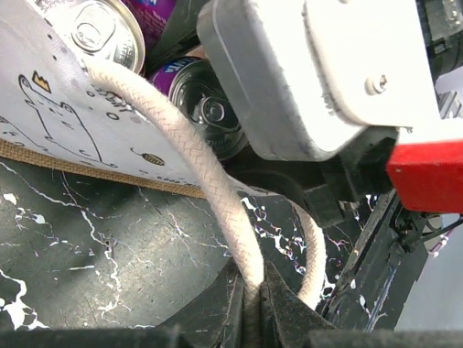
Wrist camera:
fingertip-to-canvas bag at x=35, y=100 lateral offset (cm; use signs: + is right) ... -9.3
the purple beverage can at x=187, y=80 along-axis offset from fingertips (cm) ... 8.4
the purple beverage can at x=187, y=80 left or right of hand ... left
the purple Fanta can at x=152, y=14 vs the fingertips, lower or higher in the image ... higher
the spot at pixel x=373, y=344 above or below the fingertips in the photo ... below
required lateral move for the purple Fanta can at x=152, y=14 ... left
